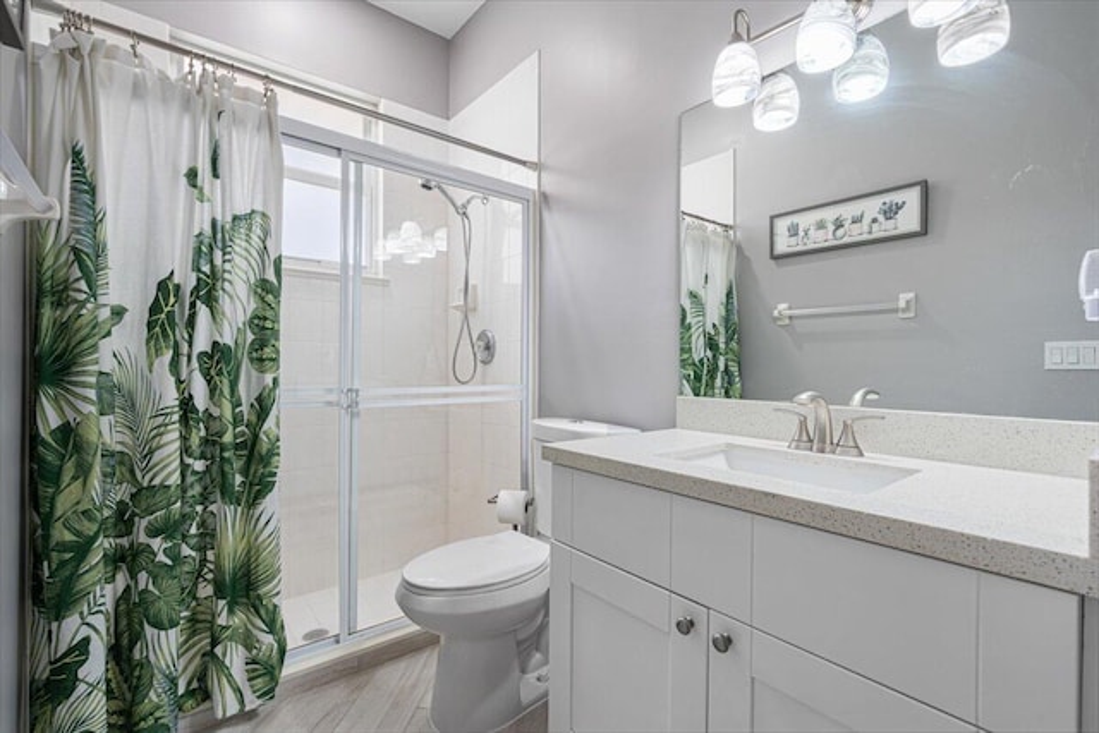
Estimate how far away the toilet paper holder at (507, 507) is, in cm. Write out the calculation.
Endpoints: (486, 502), (534, 502)
True size ~ 19.0 cm
Apparent size = 534 - 486 = 48 px
Focal length ~ 510 px
Depth = focal length * true size / apparent size = 510 * 19.0 / 48 = 201.9 cm
